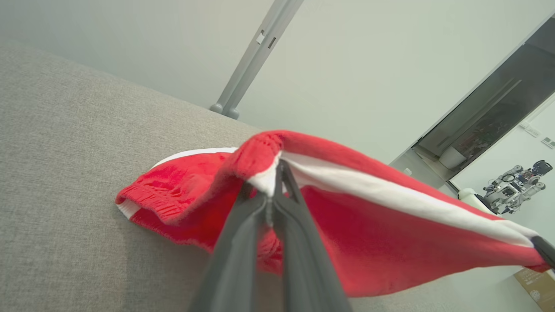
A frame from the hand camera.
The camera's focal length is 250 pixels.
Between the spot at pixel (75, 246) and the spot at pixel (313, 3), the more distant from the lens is the spot at pixel (313, 3).
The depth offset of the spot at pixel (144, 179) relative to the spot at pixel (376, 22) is -22.6 inches.
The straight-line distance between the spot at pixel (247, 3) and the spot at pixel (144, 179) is 22.8 inches.
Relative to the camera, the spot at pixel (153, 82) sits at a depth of 26.2 inches.
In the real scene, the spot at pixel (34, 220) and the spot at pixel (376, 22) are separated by 36.9 inches, point to point.
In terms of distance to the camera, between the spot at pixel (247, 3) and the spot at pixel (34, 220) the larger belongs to the spot at pixel (247, 3).
